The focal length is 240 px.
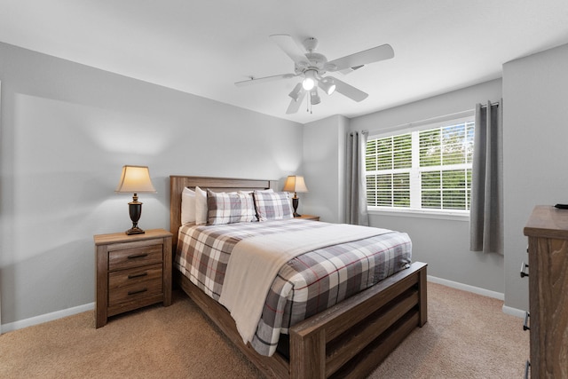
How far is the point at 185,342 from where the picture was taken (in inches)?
75.8

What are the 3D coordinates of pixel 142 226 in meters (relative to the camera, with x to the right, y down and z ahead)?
(-1.62, 0.43, 2.78)

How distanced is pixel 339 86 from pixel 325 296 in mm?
1670

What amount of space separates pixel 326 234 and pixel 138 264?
1.83 metres

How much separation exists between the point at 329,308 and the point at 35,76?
126 inches

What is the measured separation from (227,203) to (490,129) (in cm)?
308

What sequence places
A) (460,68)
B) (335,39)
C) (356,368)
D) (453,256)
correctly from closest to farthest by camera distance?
1. (356,368)
2. (335,39)
3. (460,68)
4. (453,256)

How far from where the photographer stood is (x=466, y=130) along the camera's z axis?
3016 mm

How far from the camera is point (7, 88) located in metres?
2.13

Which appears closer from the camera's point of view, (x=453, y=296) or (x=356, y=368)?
(x=356, y=368)

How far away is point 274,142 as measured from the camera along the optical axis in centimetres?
413

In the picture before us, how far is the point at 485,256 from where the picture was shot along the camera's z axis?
281 centimetres

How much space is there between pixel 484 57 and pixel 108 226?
4128mm

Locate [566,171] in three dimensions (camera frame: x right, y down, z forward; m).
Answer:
(2.46, -0.15, 2.11)

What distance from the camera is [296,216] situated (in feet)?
13.0

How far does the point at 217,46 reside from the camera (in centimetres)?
214

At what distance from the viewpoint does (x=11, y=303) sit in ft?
6.91

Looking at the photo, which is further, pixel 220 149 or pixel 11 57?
pixel 220 149

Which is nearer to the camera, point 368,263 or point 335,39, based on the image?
point 368,263

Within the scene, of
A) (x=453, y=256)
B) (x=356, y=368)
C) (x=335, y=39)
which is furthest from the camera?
(x=453, y=256)

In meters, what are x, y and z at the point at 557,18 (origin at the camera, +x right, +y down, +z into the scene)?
(2.03, -1.27, 1.80)

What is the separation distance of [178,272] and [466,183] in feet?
11.9

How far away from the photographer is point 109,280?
2188 mm
